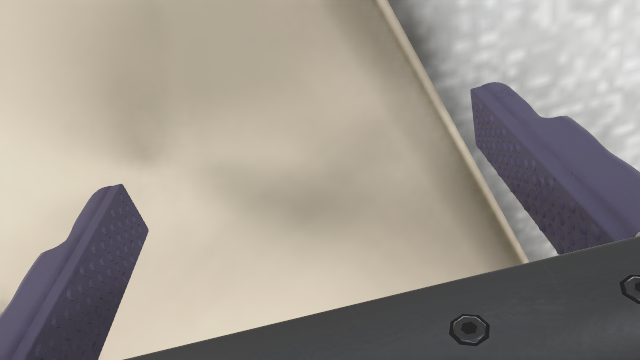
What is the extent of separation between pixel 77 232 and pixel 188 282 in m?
0.10

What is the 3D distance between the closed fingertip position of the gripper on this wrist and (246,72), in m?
0.04

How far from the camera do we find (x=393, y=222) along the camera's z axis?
210 millimetres

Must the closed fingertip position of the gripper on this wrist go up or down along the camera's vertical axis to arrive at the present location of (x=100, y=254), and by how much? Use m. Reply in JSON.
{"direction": "down", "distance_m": 0.025}

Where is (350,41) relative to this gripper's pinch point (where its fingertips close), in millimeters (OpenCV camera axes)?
(17, -43, 15)

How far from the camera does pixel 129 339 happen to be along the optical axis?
0.24m

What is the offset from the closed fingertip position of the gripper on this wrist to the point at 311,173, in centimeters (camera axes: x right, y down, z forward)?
(0.3, 0.3, 4.2)

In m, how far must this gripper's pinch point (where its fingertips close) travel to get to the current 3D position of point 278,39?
0.05

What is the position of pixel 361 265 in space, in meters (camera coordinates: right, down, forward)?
(0.019, 0.040, 0.222)

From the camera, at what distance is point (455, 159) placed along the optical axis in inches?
7.64

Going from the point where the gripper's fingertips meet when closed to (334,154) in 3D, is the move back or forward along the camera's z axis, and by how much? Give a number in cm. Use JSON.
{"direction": "forward", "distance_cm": 3.8}

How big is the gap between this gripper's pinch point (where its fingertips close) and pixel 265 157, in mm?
40

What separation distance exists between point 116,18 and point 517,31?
5.52 inches

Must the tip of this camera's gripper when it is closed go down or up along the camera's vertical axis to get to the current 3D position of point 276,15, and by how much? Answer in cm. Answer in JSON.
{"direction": "up", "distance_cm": 5.0}

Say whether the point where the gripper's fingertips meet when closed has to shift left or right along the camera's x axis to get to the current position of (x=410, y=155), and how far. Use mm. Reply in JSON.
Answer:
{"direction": "right", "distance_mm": 43}

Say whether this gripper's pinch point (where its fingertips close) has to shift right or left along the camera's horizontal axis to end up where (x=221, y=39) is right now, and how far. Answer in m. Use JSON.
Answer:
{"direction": "left", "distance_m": 0.027}

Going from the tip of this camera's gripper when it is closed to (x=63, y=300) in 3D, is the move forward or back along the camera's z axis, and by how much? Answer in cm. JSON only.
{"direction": "back", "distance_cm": 4.2}

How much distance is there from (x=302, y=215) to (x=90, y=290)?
99 mm

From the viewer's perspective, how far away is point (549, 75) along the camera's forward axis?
184 millimetres

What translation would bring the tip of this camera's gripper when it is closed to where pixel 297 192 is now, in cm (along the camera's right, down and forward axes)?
(-0.3, 1.0, 4.6)
